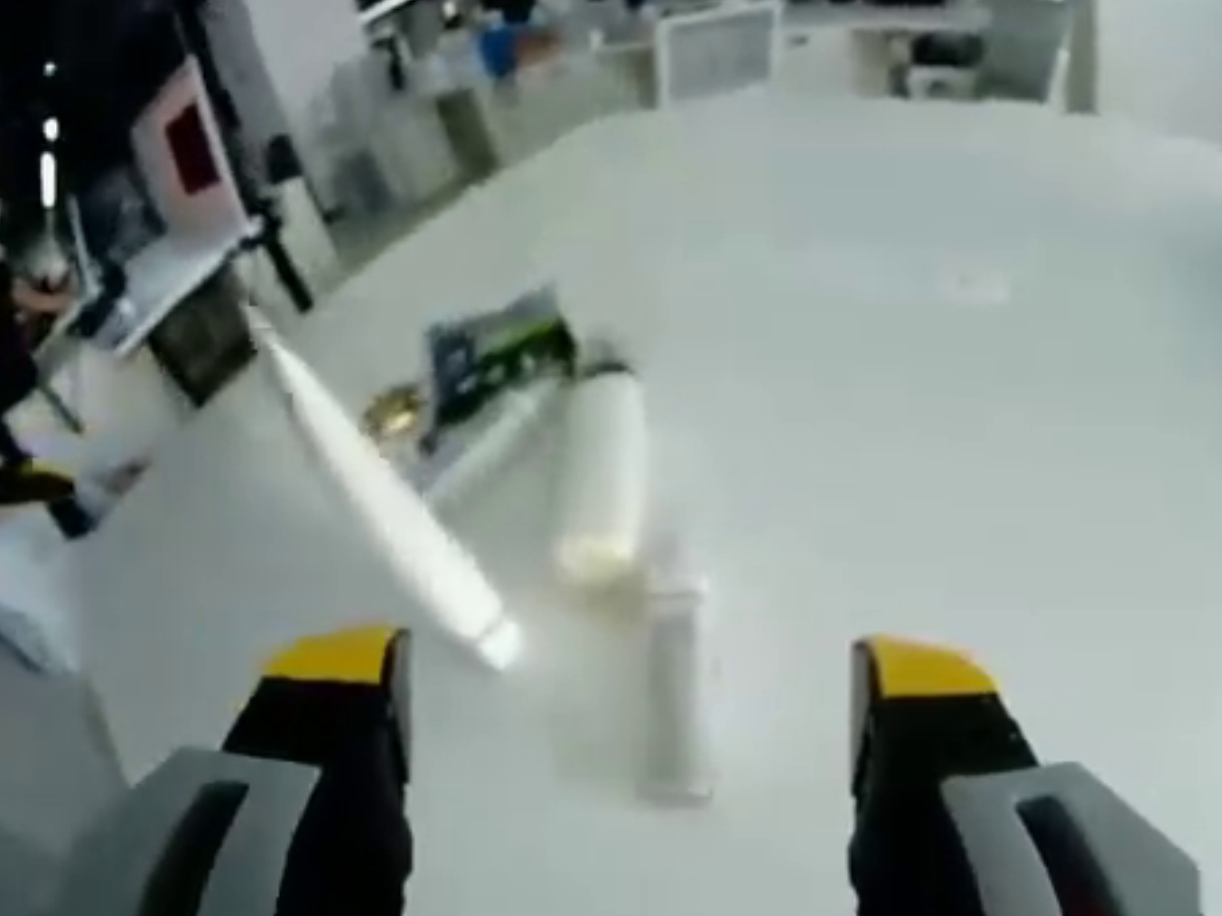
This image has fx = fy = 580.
Determine the physical width of the white tube @ (x=605, y=478). Report lengths in mm. Leave out the unit.
41
